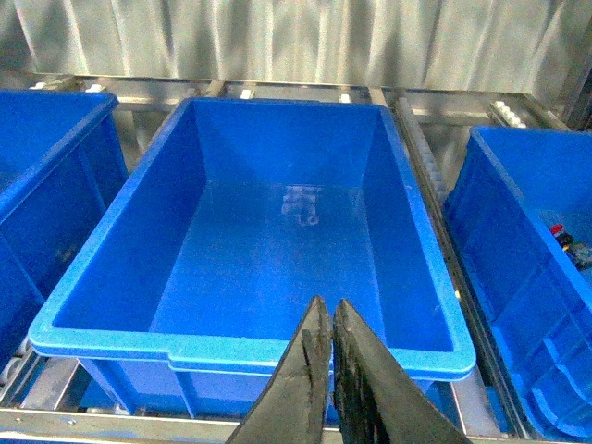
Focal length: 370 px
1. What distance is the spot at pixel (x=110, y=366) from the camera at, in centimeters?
31.8 centimeters
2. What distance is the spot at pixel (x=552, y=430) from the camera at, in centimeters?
36.3 centimeters
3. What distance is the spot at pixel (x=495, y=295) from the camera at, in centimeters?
48.1 centimeters
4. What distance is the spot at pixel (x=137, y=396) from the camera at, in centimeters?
36.5 centimeters
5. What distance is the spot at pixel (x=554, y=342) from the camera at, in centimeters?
37.1 centimeters
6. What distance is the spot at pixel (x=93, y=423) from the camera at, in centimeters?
37.2 centimeters
